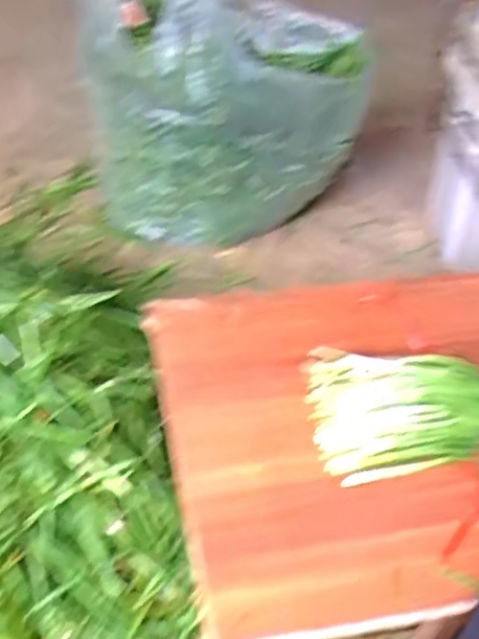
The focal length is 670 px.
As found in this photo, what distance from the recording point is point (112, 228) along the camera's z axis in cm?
129.9

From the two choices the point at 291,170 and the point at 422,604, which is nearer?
the point at 422,604

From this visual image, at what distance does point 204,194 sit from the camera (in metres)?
1.204

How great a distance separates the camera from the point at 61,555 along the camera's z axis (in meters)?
0.704

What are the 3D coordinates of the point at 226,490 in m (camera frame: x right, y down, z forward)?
(-0.011, 0.143, 0.557)

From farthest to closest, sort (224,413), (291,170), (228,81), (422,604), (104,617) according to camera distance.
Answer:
(291,170), (228,81), (104,617), (224,413), (422,604)

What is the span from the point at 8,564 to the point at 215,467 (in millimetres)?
264

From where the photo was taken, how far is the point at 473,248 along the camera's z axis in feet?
3.700

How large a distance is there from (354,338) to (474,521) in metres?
0.237

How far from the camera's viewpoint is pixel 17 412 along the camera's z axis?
70.0 centimetres

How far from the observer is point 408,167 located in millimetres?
1344

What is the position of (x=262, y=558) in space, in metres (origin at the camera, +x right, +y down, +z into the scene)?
(0.018, 0.184, 0.511)

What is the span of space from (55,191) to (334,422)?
1010 mm

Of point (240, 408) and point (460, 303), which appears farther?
point (460, 303)

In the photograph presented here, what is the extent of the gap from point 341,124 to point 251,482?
0.805m

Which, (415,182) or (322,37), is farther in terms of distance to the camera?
(415,182)

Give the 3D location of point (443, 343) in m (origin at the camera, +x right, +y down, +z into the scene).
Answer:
(0.223, 0.026, 0.730)

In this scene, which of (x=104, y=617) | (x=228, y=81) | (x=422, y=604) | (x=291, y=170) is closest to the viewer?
(x=422, y=604)

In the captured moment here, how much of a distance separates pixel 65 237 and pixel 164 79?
1.433ft

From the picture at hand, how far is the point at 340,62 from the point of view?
1201 mm

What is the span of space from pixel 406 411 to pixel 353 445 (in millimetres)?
56

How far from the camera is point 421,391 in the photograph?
581 millimetres

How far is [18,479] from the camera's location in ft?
2.285
